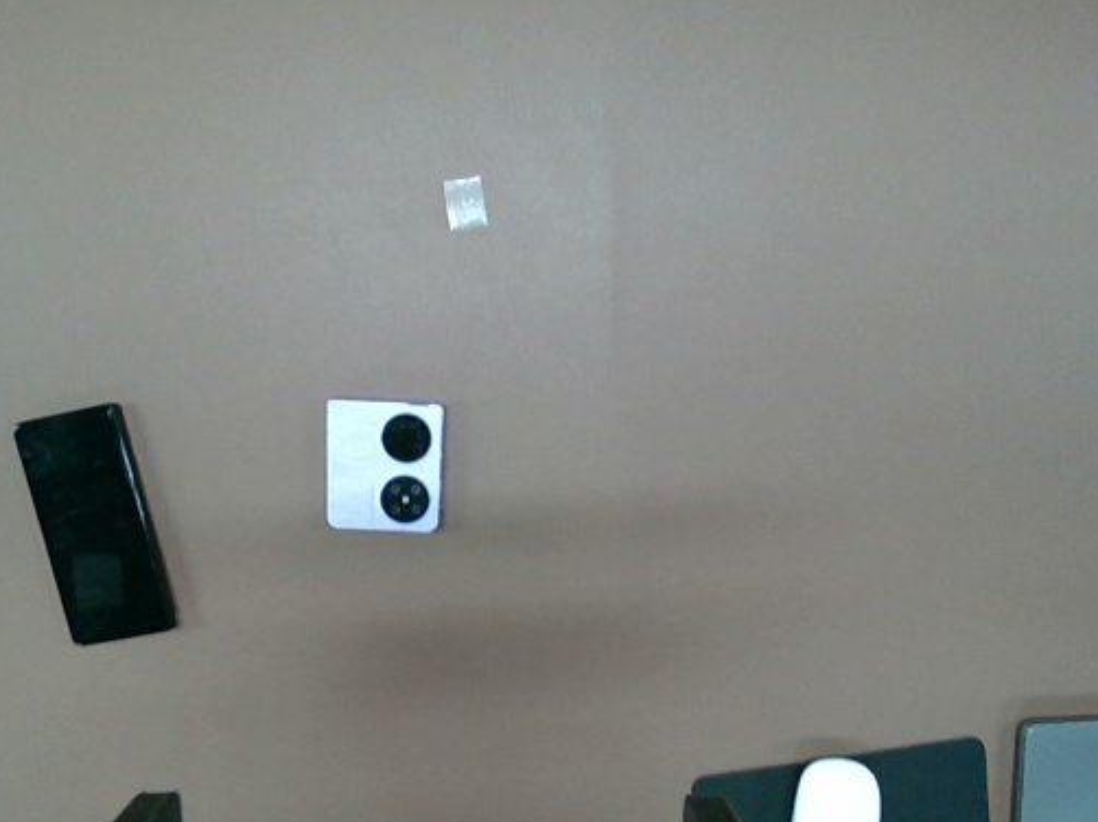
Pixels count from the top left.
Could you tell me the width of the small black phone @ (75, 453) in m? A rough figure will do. 0.07 metres.
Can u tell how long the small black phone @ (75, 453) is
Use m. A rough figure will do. 0.15 metres.
